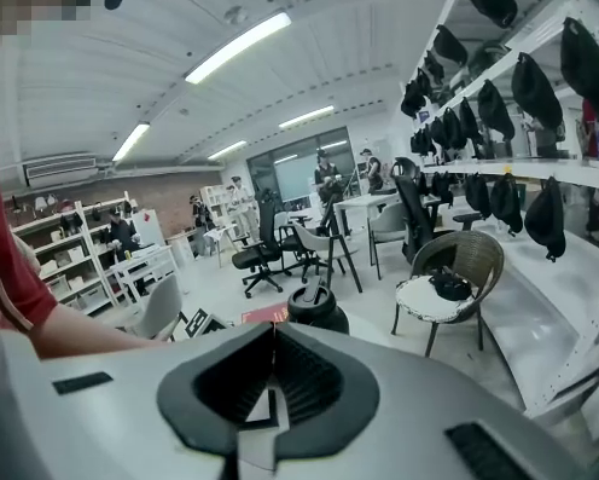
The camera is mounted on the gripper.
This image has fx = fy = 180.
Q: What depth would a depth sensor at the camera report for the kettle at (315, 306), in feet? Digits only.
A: 1.0
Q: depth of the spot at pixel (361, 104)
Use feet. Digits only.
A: 12.7
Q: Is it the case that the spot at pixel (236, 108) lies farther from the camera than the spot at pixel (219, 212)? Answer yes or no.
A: No
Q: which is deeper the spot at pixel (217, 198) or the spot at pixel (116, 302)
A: spot at pixel (217, 198)
